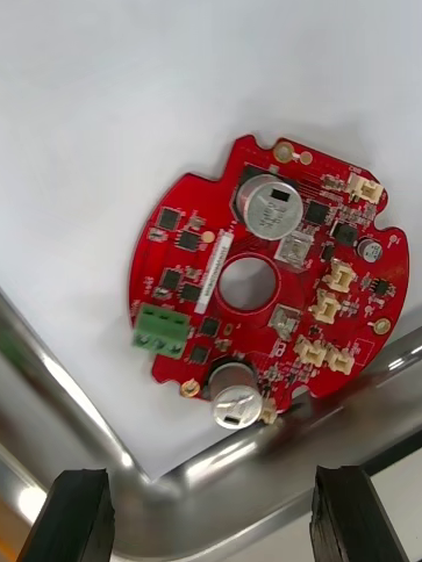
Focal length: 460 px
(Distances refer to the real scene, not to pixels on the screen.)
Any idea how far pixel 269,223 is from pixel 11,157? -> approx 72 mm
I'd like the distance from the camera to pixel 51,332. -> It's roughly 145 mm from the lens.
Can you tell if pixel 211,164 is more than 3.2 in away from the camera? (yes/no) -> yes
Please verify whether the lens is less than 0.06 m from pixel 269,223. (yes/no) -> no
